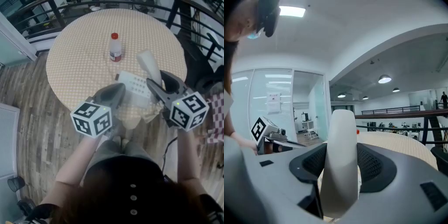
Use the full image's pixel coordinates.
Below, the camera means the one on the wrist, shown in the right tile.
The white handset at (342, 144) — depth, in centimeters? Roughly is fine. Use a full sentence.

The white handset at (342, 144) sits 9cm from the camera.

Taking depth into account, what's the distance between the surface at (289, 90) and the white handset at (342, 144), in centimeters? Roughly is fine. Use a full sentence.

The real-world distance between the surface at (289, 90) and the white handset at (342, 144) is approximately 188cm.

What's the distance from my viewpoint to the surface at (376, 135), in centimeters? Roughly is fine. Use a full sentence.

The surface at (376, 135) appears at a camera distance of 71cm.

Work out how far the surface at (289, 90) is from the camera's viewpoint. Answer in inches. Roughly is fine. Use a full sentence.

From where the picture was taken, the surface at (289, 90) is about 57in away.

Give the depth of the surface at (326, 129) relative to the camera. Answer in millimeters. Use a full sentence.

The surface at (326, 129) is at a depth of 2080mm.

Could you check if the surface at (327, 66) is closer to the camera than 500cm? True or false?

True.

